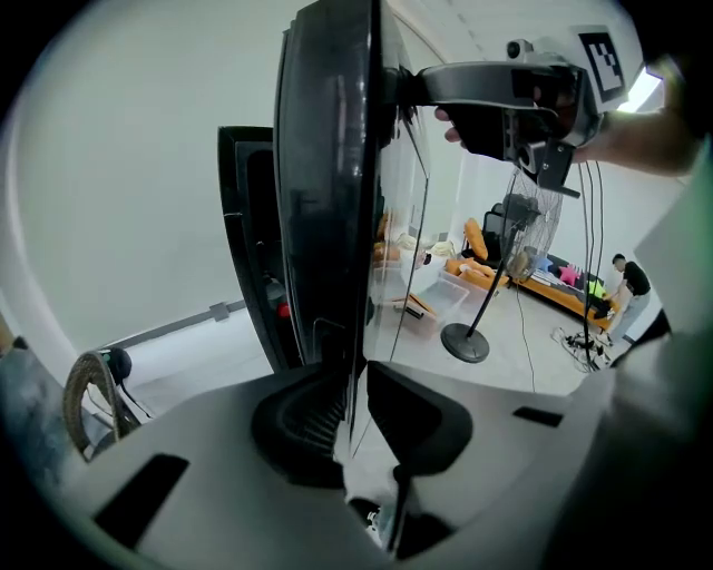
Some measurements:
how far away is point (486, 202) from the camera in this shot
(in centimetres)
about 175.6 cm
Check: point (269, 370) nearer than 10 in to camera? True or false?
false
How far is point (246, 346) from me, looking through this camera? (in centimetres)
about 66.1 cm
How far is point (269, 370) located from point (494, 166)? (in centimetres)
about 294.7 cm
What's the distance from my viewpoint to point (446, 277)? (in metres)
about 1.593 m
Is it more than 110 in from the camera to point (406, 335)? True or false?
false
